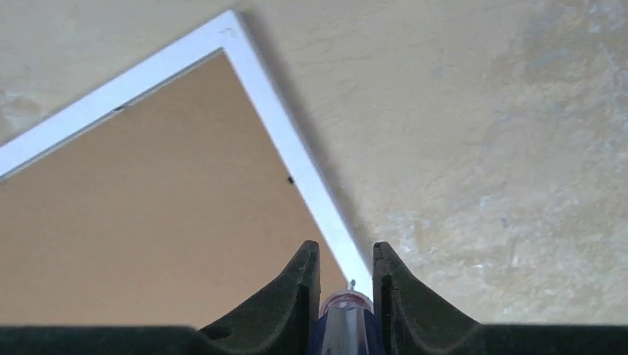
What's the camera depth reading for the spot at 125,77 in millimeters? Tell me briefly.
The depth is 275mm.
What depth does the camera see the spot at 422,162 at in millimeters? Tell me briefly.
That's 261mm.
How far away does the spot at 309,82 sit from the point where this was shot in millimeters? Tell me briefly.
Estimated at 264mm.
